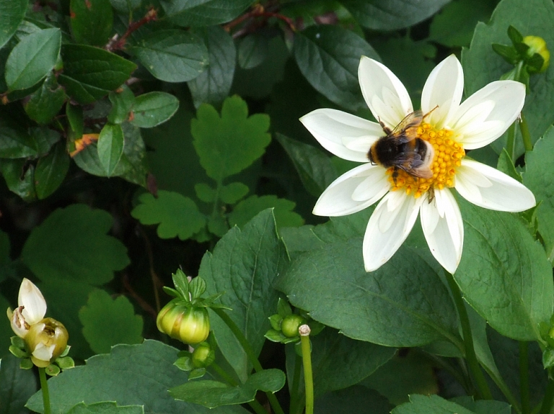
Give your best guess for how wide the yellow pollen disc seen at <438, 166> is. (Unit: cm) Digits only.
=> 2
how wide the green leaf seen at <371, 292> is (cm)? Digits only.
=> 3
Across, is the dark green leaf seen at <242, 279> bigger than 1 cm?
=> Yes
